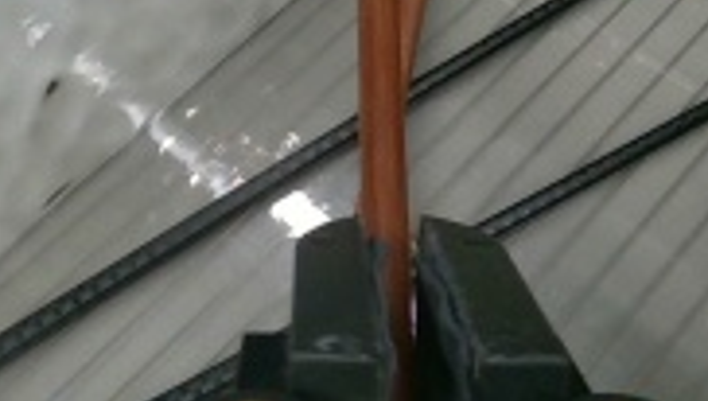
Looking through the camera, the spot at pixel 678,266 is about twenty centimetres away.
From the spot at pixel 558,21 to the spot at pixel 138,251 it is twelve centimetres.
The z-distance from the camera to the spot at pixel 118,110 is twenty-one centimetres.
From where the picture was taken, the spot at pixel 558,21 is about twenty-three centimetres away.
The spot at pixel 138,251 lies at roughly twenty centimetres from the camera.
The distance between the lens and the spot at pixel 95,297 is nineteen centimetres.
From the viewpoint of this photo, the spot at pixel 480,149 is twenty-one centimetres away.
